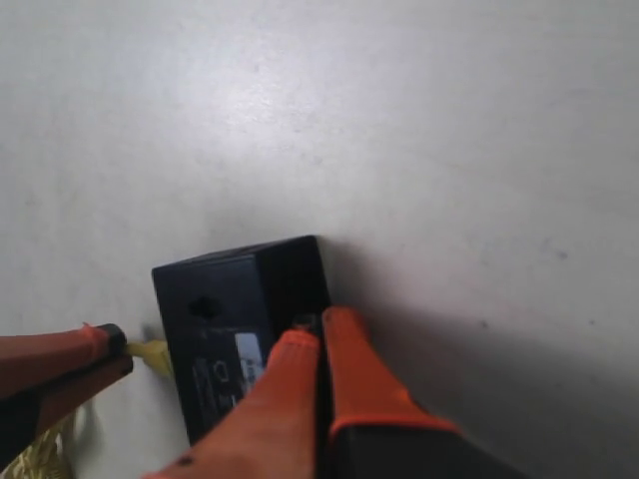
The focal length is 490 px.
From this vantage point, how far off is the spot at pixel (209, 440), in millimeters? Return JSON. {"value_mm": 68}
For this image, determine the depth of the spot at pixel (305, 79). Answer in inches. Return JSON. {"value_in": 5.0}
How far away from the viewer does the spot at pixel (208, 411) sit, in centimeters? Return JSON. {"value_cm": 13.5}
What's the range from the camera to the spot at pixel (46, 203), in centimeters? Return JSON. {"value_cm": 25.4}
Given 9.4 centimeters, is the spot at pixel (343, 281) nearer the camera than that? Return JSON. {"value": false}
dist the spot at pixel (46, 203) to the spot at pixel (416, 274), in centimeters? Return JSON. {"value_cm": 21.5}
